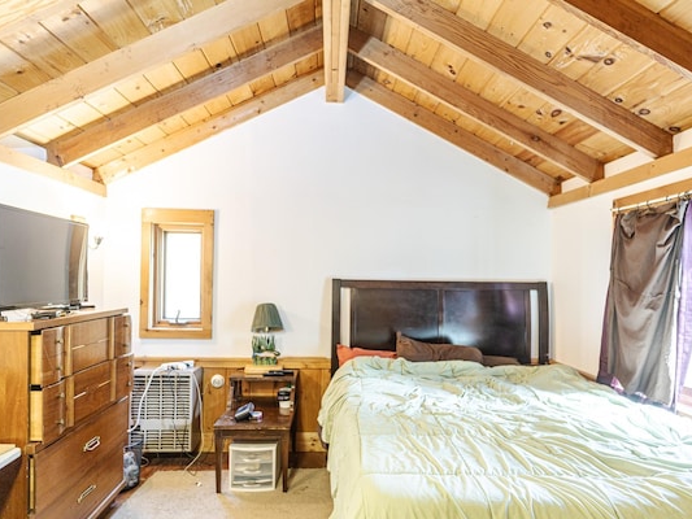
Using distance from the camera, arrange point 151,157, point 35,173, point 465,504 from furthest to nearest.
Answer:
1. point 151,157
2. point 35,173
3. point 465,504

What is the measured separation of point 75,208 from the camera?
3042 millimetres

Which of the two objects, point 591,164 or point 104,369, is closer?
point 104,369

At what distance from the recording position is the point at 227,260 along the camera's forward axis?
3.47 metres

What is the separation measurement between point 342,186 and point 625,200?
210 centimetres

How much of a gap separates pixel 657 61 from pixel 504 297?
213 centimetres

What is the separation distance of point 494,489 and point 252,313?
252 cm

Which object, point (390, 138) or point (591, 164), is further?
point (390, 138)

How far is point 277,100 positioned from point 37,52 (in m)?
1.75

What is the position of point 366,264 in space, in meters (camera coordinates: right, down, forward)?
(0.18, 0.04, 3.51)

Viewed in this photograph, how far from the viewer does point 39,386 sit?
71.5 inches

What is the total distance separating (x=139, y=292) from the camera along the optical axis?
346 cm

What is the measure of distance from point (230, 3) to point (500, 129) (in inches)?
76.0

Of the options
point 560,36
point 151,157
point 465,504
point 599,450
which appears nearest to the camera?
point 465,504

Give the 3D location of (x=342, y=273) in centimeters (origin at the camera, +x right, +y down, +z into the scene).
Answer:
(-3, 12, 350)

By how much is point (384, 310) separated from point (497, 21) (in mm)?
2192

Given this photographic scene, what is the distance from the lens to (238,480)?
276 cm

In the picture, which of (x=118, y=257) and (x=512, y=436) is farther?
(x=118, y=257)

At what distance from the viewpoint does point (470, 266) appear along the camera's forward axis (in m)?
3.54

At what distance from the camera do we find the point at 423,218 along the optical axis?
140 inches

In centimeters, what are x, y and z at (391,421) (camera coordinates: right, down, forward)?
(23, 79, 199)

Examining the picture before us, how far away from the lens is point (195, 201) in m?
3.47

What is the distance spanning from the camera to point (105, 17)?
1.99 meters
